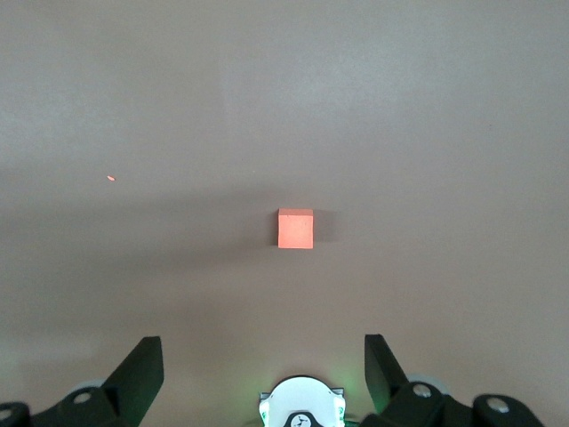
Prompt: Can you tell how far the orange block seen at [295, 229] is from the camera, in centimetres? Roughly is fine. Say it as you would aloud.
Response: sixty-one centimetres

Prompt: What's the distance to the surface at [543, 310] from the camera position, in centimetres? Roughly is fine. Say it as you would aloud.
Response: sixty-nine centimetres

Prompt: The tiny orange crumb seen at [110, 178] is how far from the camera, in centimetres? Roughly is fine. Say it as you would aloud.
Response: sixty-six centimetres

Prompt: What's the camera depth reading for the surface at [244, 185], in centimetres? Roughly is fine. Say it as you would aloud.
Response: sixty-five centimetres

Prompt: Depth to the surface at [555, 141], please. In centimetres, please. Roughly is fine. Say it as you would aloud.
Response: sixty-one centimetres

Prompt: In this picture, how far from the camera is the surface at [354, 297], in centimetres? Roughly is fine. Say it as you would aloud.
Response: seventy centimetres

